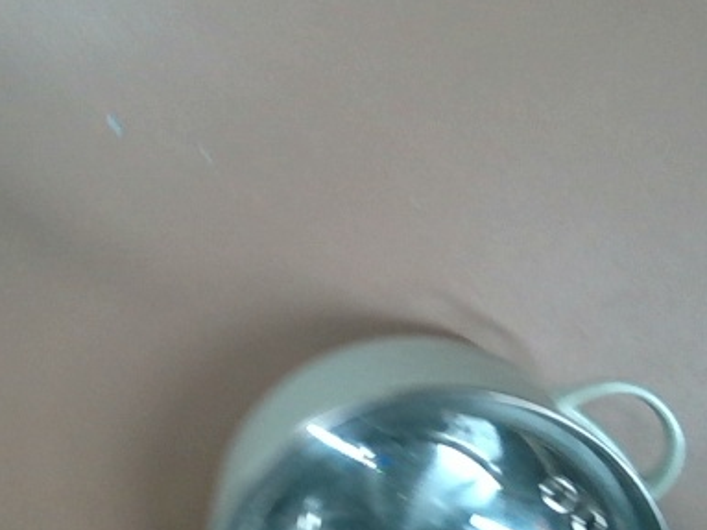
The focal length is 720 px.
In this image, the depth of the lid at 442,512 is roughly 0.426 m.
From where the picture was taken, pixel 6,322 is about 0.449 m away.
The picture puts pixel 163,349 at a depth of 0.458 m.
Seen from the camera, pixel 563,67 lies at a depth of 0.466 m.
